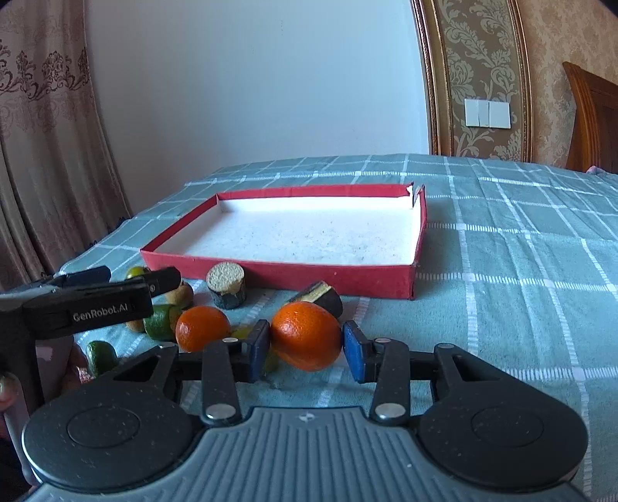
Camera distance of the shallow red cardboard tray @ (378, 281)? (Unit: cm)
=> 22.4
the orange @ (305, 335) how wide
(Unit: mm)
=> 35
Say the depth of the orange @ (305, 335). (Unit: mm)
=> 125
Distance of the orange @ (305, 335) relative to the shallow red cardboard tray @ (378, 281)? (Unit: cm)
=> 11.6
